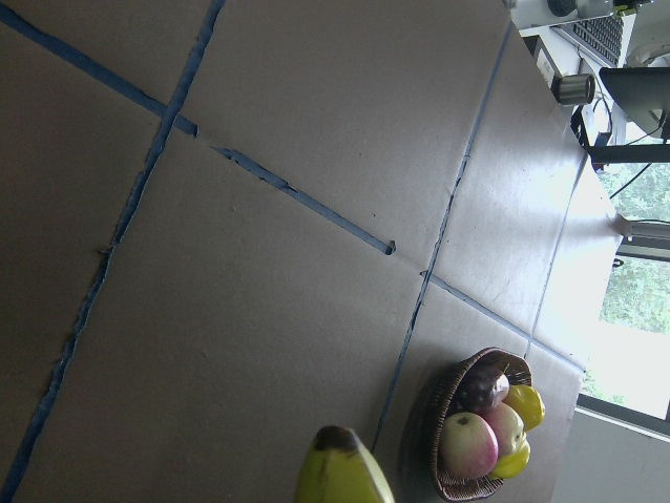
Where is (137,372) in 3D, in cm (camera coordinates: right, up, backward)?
(-15.1, -9.2, -37.1)

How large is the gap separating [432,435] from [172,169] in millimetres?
477

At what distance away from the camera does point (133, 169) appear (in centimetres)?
34.9

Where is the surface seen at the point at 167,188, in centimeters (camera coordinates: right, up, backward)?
(-12.6, 4.8, -36.9)

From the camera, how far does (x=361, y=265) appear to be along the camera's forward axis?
0.542m

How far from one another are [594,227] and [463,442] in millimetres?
704

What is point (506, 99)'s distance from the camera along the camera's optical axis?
730 mm

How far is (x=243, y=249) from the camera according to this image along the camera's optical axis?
1.398 ft

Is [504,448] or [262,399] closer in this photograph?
[262,399]

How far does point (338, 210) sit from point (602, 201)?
0.870 m

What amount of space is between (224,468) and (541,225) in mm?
695

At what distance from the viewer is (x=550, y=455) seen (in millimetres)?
1107

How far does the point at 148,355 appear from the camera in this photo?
0.376 meters

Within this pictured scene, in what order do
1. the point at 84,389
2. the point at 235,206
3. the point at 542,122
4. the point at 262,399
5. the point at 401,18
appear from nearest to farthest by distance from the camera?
the point at 84,389, the point at 235,206, the point at 262,399, the point at 401,18, the point at 542,122

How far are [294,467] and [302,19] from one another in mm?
440

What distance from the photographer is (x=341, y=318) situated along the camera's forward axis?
1.743 feet

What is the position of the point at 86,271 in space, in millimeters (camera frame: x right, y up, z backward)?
(-171, -14, -335)

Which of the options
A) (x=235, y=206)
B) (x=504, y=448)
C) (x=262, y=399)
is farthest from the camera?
(x=504, y=448)

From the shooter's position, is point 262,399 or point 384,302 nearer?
point 262,399

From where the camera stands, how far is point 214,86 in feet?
1.265

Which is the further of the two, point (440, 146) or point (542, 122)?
point (542, 122)

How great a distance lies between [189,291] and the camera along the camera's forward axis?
39.4 cm

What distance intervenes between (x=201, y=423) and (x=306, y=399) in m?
0.123
